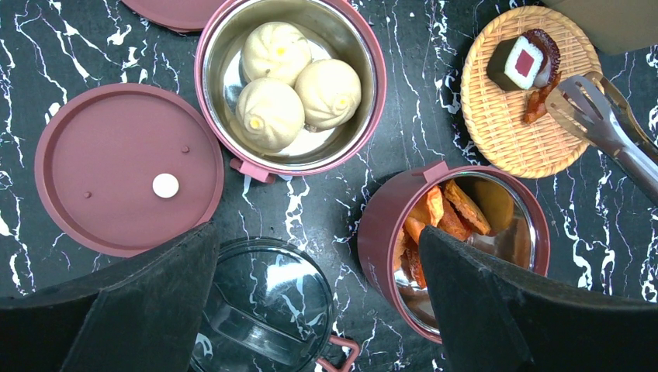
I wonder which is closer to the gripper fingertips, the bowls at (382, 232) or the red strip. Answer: The bowls.
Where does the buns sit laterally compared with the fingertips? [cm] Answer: 3.9 cm to the left.
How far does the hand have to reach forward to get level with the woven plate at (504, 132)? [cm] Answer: 19.4 cm.
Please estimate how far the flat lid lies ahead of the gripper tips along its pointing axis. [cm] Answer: 12.0 cm.
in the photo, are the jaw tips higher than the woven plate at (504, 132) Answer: No.
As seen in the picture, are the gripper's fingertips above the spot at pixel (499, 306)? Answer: Yes.
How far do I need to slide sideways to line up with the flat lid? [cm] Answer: 17.2 cm to the left.
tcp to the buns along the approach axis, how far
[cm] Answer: 12.6 cm.
